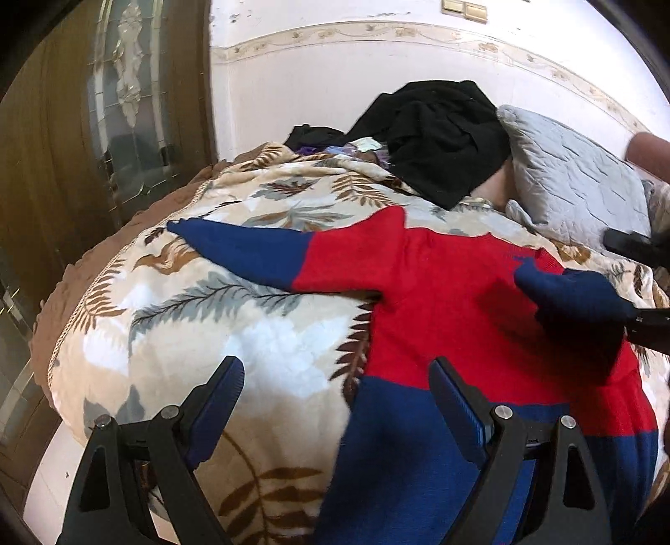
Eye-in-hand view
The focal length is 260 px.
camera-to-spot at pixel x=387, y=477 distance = 0.122m
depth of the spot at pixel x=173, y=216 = 0.428m
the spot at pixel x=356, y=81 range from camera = 0.722m
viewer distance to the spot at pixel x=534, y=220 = 0.418m
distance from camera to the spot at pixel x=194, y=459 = 0.056m
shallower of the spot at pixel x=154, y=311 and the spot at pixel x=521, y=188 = the spot at pixel x=154, y=311
